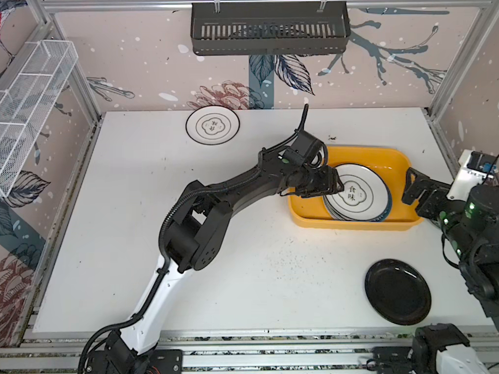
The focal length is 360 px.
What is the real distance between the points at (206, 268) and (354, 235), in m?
0.473
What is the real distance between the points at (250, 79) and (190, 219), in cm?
65.2
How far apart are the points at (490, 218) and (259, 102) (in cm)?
84.2
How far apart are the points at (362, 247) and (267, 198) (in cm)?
36.9
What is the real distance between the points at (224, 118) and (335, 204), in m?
0.473
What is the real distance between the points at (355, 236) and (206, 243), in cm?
50.7
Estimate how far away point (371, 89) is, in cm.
121.6
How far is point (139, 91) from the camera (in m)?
1.207
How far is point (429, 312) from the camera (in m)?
0.804
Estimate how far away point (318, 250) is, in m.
0.912
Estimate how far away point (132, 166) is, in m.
1.091
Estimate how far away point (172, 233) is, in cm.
60.3
